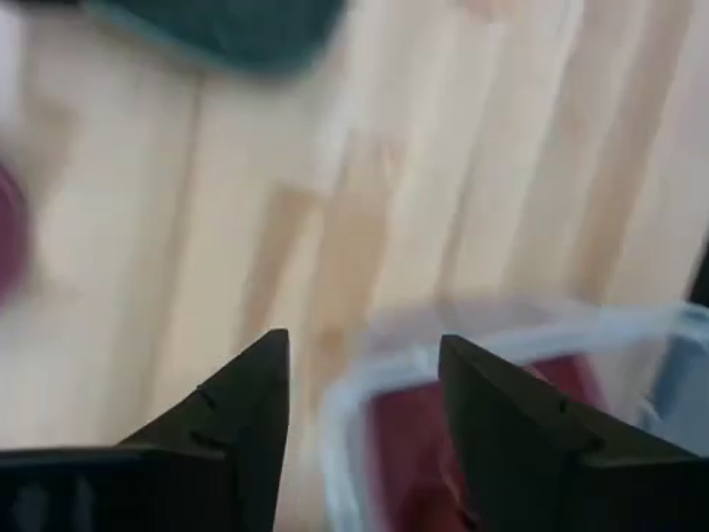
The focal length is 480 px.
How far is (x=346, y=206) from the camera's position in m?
0.338

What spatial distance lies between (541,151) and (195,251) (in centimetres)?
25.4

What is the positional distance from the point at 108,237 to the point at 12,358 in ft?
0.385

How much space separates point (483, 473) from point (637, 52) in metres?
0.357

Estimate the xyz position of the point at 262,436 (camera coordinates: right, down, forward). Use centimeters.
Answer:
(-1.5, 2.7, 7.5)

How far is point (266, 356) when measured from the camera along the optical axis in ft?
0.293

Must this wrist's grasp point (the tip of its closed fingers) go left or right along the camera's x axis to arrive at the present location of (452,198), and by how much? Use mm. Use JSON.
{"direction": "right", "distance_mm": 65}

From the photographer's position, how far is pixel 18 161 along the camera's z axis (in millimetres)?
312

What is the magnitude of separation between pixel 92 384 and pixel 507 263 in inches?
12.57

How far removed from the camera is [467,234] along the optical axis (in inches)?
13.77

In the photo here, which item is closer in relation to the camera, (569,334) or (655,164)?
(569,334)

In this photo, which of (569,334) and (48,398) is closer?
(569,334)

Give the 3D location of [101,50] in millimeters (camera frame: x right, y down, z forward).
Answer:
(-167, -142, 306)

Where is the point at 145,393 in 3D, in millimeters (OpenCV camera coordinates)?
(-156, 96, 347)

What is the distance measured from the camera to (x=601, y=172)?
1.151 feet

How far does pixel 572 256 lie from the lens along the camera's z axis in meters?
0.360

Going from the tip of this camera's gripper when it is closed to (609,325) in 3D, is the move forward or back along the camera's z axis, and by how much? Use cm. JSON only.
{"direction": "forward", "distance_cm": 10.9}

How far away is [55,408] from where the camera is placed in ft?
1.122

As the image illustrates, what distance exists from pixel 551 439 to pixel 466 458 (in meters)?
0.032

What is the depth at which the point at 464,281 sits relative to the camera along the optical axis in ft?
1.165

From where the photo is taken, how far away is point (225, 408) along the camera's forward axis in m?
0.068

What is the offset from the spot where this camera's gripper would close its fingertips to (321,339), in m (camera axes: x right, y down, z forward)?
(-0.029, 0.034, 0.243)

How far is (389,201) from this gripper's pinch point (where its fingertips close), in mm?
241

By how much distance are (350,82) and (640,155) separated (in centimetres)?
21.3
